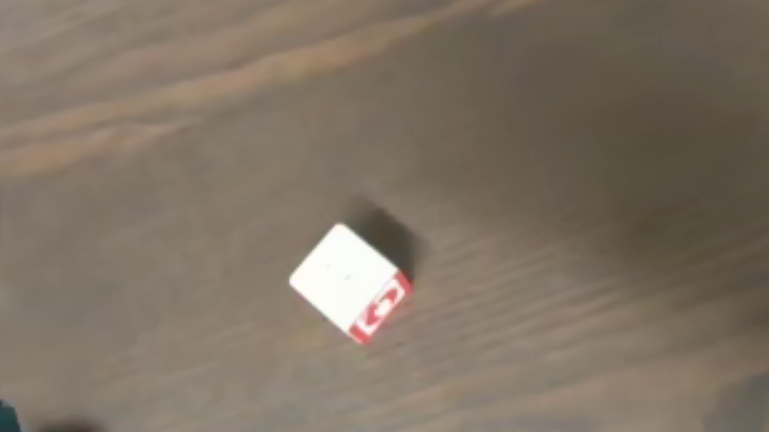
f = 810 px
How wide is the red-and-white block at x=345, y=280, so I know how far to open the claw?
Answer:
4.0 centimetres
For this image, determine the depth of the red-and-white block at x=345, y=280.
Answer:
29.9 centimetres
